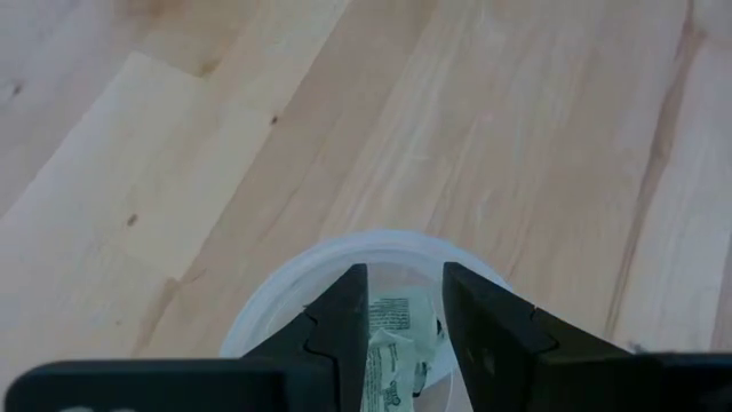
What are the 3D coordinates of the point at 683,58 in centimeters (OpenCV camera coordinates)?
(18.5, -8.9, 21.6)

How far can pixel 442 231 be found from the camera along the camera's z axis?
181mm

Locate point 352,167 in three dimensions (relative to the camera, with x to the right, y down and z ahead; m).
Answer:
(-0.008, -0.022, 0.189)

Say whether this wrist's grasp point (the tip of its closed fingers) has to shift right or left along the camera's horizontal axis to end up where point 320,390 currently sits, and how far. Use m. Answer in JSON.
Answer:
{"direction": "left", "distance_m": 0.016}

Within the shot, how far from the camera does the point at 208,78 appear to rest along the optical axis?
0.201m

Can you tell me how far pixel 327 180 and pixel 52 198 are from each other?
134 millimetres

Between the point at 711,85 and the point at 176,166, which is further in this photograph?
the point at 711,85

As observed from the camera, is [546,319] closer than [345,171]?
Yes

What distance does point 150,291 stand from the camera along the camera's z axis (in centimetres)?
16.8

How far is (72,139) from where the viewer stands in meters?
0.188

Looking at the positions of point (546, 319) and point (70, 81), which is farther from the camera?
point (70, 81)

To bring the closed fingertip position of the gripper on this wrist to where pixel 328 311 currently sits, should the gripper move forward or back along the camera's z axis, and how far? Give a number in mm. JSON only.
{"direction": "back", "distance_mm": 35}

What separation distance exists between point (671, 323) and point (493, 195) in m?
0.101

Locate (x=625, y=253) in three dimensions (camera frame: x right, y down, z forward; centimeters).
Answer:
(12.6, 2.1, 18.1)

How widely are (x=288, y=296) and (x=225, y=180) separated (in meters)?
0.083

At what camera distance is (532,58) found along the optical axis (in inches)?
8.33

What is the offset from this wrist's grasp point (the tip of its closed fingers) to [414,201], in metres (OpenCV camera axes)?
(0.013, -0.023, 0.075)

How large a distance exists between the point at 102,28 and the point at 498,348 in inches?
10.13

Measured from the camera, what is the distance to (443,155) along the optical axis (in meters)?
0.192

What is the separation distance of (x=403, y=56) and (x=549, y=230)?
0.402 feet

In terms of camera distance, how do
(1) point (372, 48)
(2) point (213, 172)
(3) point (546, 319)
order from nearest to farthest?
(3) point (546, 319) → (2) point (213, 172) → (1) point (372, 48)

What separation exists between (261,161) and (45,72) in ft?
0.427

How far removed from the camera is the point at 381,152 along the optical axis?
0.192 meters

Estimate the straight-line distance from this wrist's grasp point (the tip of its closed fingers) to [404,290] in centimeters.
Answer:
3.7

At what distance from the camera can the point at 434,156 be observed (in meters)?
0.192

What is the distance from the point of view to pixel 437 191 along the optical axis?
0.187 meters

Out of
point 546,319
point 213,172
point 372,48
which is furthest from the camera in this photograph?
point 372,48
